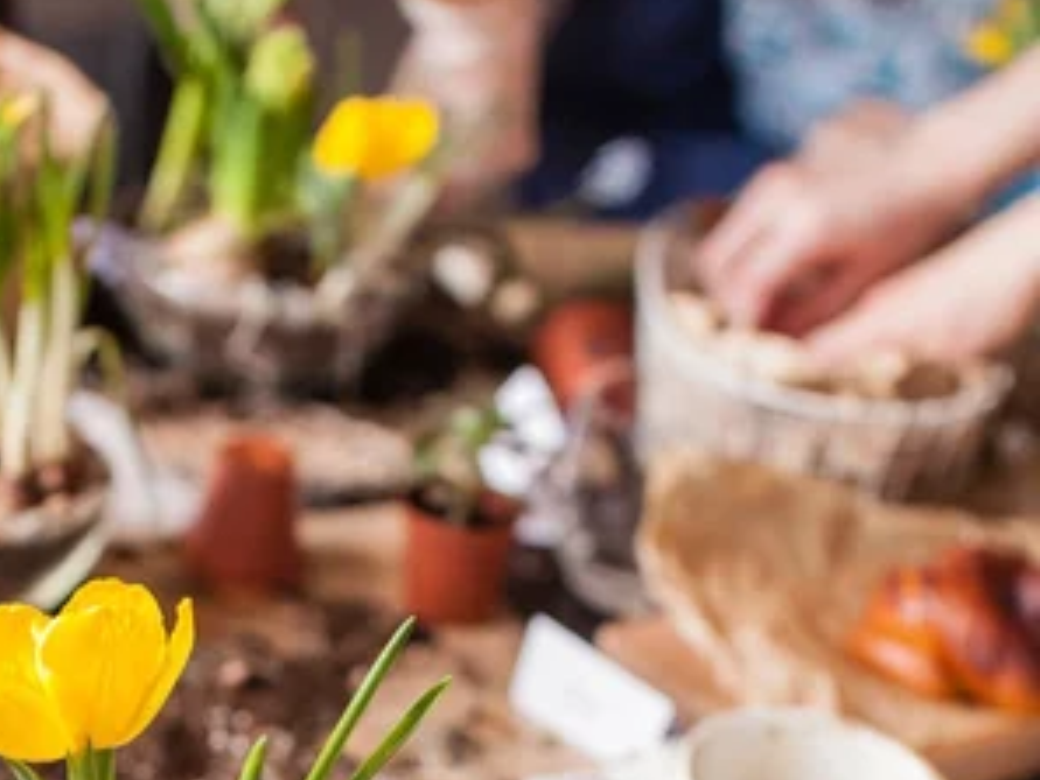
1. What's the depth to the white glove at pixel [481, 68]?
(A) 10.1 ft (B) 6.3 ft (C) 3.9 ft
B
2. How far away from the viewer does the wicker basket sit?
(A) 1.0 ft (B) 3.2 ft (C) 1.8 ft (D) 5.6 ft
D
